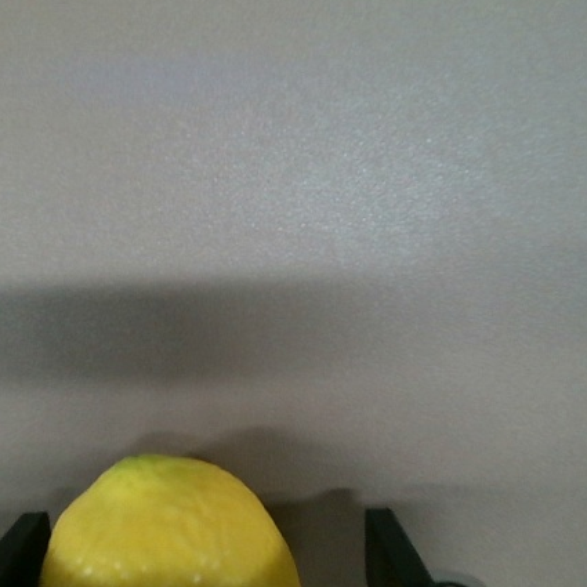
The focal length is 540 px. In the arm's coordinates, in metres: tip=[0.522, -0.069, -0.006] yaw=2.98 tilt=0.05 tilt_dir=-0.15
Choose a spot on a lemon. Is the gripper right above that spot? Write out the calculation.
Lemon: at (166, 562)
Where the gripper would land: (210, 518)
Gap right in the picture: about -0.004 m
Gap up in the picture: about 0.013 m (measured in the arm's xy plane; from this camera angle, the point appears below the landing spot)
Picture right, in the arm's axes = (cos(yaw), sin(yaw)) = (cos(2.98), sin(2.98)) = (-0.987, 0.161)
Picture up, in the arm's axes = (-sin(yaw), cos(yaw)) = (-0.161, -0.987)
Move = gap right * picture right + gap up * picture up = -0.004 * (-0.987, 0.161) + 0.013 * (-0.161, -0.987) = (0.002, -0.013) m
Target = tip + move = (0.522, -0.069) + (0.002, -0.013) = (0.524, -0.082) m
Length of the move = sqrt(0.002^2 + (-0.013)^2) = 0.013 m
Lined up (within 0.02 m)? 0.013 < 0.02, so yes
